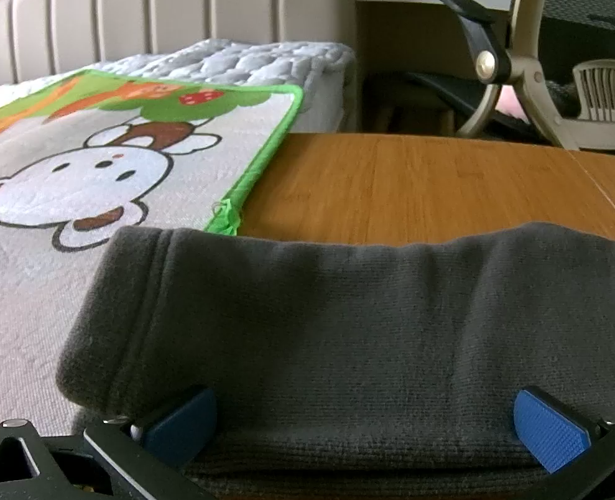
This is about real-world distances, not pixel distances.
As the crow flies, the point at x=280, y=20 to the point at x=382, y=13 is 17.4 inches.
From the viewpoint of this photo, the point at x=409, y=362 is 6.5 inches away.
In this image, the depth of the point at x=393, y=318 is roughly 7.2 inches.
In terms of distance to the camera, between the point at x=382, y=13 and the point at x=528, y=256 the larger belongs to the point at x=382, y=13.
